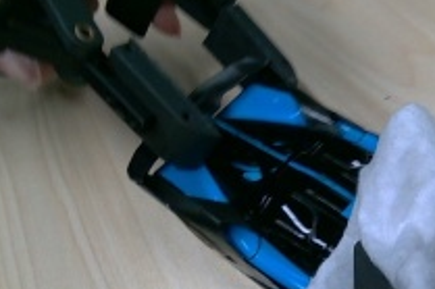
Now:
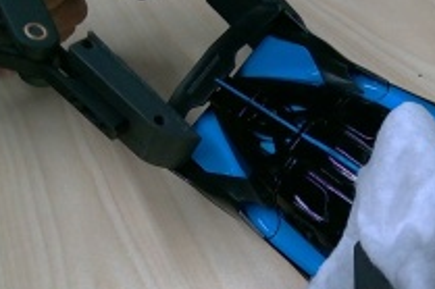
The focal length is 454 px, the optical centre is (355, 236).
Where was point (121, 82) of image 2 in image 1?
moved
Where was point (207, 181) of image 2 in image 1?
moved
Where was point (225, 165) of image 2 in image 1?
moved
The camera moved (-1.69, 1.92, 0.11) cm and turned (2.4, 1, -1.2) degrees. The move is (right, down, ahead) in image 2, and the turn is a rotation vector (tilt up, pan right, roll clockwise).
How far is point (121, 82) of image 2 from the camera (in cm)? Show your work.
Same point in image 1: it moved, so can't triangulate
Depth by eye ≈ 12.5 cm
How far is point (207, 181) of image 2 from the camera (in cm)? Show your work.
Same point in image 1: it moved, so can't triangulate
Depth by eye ≈ 15.2 cm
